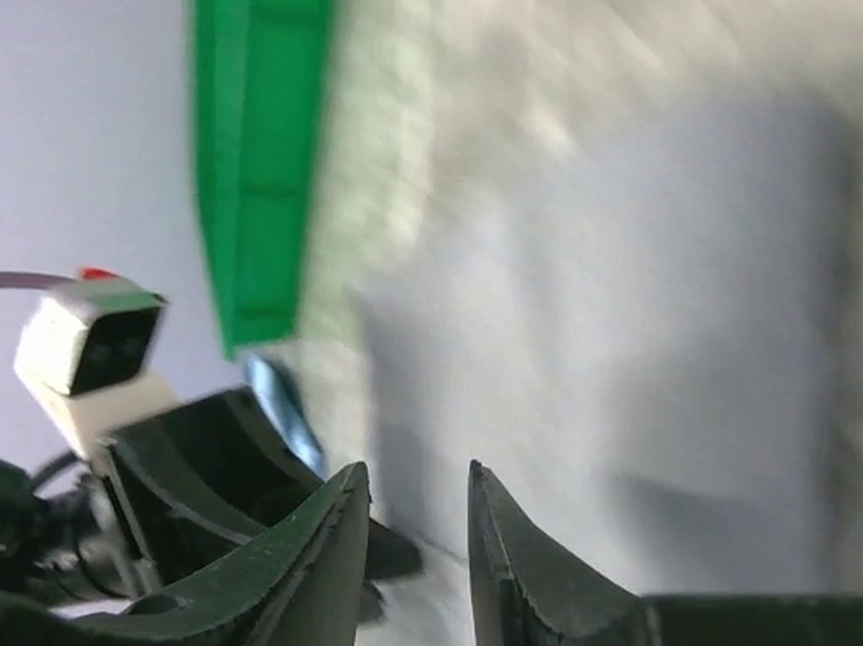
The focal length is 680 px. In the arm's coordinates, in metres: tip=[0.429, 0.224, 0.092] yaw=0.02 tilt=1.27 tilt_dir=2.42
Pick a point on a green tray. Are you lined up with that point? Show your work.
Green tray: pixel (260, 43)
Spot straight below the gripper: (692, 448)
Offset right in the image ≈ -0.288 m
Offset up in the image ≈ 0.178 m
Image right, in the arm's axes = (cos(yaw), sin(yaw)) = (cos(0.02), sin(0.02)) = (1.000, 0.020)
Image up, in the arm's axes = (-sin(yaw), cos(yaw)) = (-0.020, 1.000)
Move = offset right * image right + offset up * image up = -0.288 * (1.000, 0.020) + 0.178 * (-0.020, 1.000) = (-0.292, 0.172) m
New position = tip + move = (0.429, 0.224) + (-0.292, 0.172) = (0.137, 0.396) m
Distance to move = sqrt((-0.292)^2 + 0.172^2) = 0.339 m
Lined up (within 0.02 m)? 0.339 >= 0.02, so no
